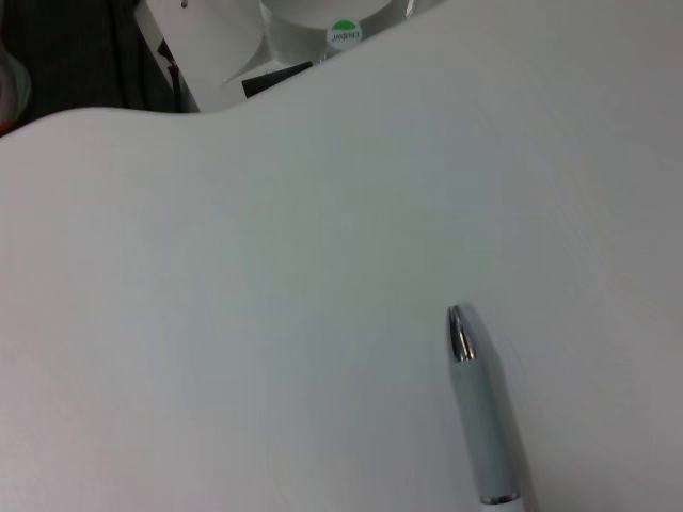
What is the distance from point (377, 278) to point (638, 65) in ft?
0.353

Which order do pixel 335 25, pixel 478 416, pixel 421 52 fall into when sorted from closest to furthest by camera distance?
pixel 478 416 < pixel 421 52 < pixel 335 25

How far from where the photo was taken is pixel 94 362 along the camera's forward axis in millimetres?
200

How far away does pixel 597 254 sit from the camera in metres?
0.200

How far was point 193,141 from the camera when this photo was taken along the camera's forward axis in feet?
0.687

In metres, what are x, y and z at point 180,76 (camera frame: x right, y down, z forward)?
(-0.200, -0.216, 0.777)

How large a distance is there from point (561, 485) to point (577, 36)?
140 mm

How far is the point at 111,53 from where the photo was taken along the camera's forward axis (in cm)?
103.4

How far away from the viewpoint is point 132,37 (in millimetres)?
1032

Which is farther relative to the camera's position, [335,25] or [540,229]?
[335,25]

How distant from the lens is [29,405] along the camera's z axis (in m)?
0.199

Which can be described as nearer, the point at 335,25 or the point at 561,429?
the point at 561,429

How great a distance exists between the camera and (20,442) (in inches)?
7.79

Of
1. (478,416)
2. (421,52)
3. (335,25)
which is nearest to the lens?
(478,416)

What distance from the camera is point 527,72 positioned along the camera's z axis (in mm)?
209

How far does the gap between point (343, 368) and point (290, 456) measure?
30 millimetres

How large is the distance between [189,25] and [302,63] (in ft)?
0.502

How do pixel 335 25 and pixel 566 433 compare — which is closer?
pixel 566 433

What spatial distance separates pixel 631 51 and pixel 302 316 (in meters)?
0.134

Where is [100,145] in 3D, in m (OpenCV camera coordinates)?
(-0.080, -0.036, 0.210)

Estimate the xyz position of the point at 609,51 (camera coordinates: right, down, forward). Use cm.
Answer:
(8.3, -6.6, 20.8)

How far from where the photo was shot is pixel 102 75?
1.029 metres

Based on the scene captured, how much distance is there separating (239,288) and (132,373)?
0.041 meters
